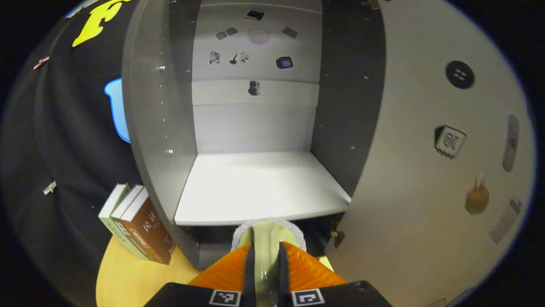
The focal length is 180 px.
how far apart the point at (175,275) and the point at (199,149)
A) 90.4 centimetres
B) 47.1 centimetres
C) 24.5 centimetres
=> B
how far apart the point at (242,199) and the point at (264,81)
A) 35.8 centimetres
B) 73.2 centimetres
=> A
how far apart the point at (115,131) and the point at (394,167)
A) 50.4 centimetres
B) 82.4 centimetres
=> B
